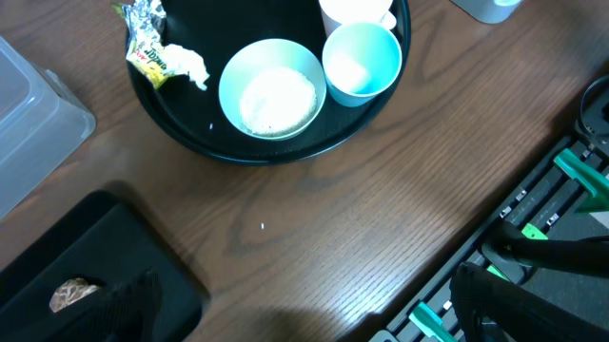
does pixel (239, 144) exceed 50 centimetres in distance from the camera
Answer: Nope
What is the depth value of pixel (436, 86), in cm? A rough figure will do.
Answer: About 38 centimetres from the camera.
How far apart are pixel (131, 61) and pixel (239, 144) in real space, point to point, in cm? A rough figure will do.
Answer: About 17 centimetres.
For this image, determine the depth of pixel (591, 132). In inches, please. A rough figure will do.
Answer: Roughly 13 inches.
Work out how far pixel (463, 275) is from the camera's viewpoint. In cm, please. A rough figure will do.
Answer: Its depth is about 9 centimetres.
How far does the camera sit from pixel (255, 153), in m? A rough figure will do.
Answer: The depth is 0.37 metres.
